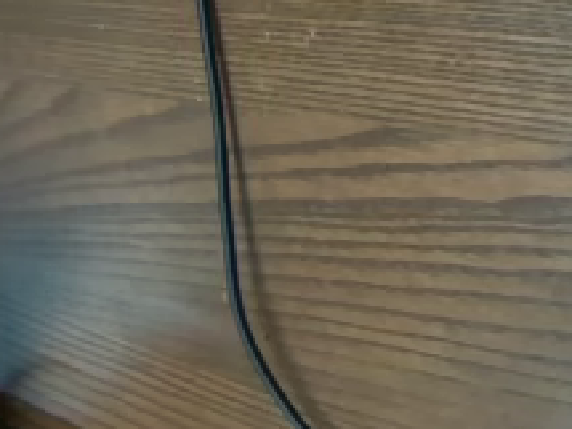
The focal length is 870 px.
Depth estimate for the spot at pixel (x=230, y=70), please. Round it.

Estimated at 34 cm.

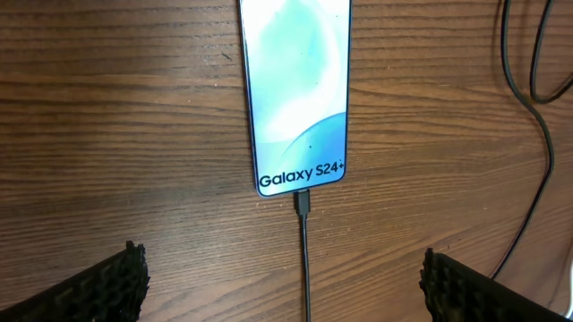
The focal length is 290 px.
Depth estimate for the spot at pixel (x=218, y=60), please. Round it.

Estimated at 18 cm.

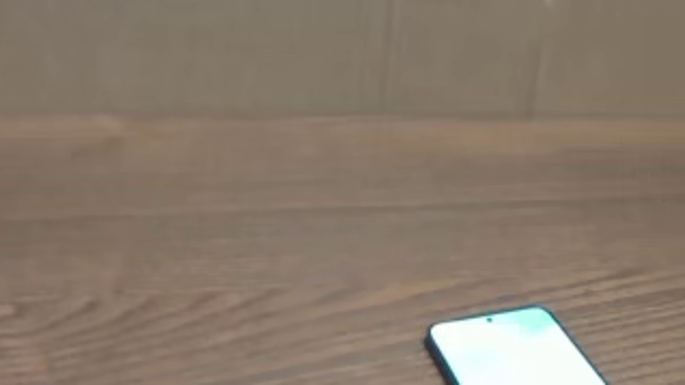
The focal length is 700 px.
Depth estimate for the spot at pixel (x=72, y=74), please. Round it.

Estimated at 60 cm.

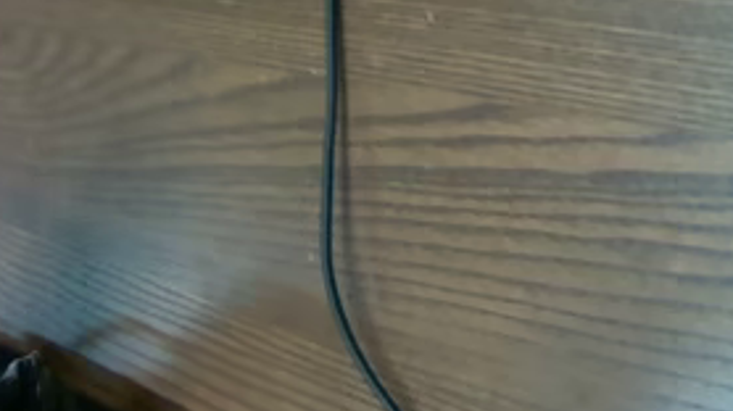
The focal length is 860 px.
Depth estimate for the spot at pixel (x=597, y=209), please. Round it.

Estimated at 30 cm.

